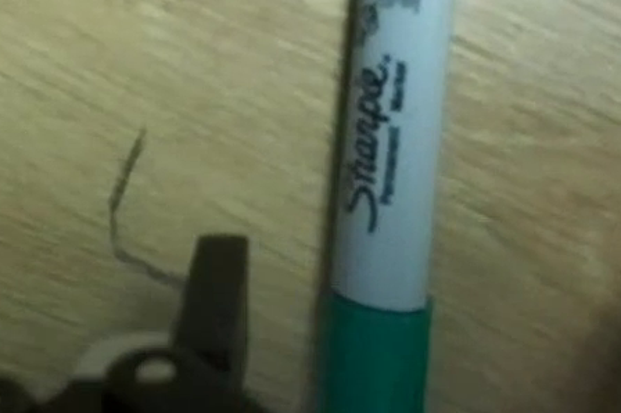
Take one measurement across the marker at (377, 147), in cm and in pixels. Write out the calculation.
Real size ≈ 1.7 cm
Opposite edges: (344, 145), (437, 152)
Size in the image = √((437 − 344)² + (152 − 145)²) = 93 px
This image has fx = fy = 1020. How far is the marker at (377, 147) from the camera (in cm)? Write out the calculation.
Distance from the camera = focal length × real size ÷ size in the image = 1020 × 1.7 ÷ 93 = 18.6 cm
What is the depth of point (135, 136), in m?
0.203
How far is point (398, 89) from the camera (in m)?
0.184
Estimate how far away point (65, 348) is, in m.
0.213
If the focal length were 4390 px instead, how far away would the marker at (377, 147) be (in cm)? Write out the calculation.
Distance from the camera = focal length × real size ÷ size in the image = 4390 × 1.7 ÷ 93 = 80.2 cm
